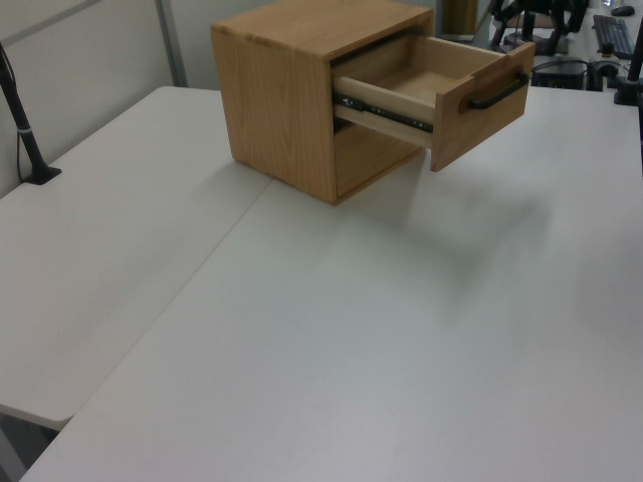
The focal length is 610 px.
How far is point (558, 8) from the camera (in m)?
0.964
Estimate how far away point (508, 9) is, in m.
0.988
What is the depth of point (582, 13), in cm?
97.4
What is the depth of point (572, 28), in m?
0.988
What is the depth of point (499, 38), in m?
0.997
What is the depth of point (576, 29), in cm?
98.7
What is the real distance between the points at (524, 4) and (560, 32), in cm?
8.1
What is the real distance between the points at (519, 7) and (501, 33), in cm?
4.7
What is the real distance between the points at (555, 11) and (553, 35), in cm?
4.9
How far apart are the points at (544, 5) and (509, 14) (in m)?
0.053
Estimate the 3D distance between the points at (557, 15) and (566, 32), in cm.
4.0
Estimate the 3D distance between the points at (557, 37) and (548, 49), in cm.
2.6
